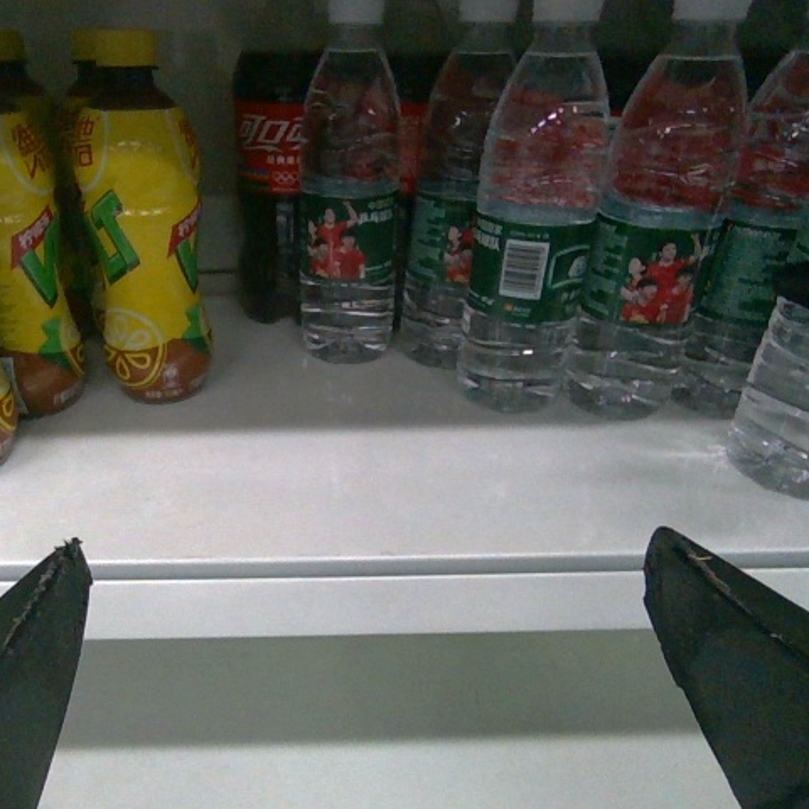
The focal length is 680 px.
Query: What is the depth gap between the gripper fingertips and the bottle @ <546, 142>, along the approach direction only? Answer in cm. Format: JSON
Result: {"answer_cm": 28.8}
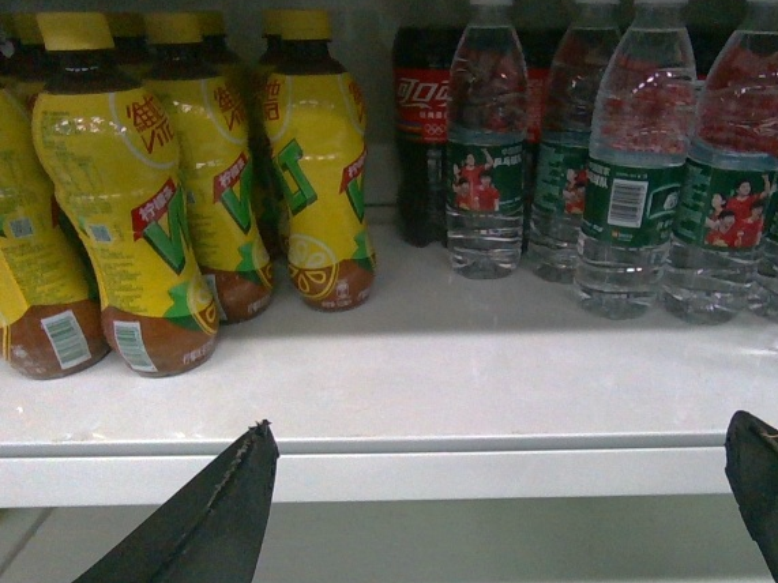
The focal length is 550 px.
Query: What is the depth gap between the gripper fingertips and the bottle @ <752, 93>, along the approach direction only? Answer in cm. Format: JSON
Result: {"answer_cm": 27.7}
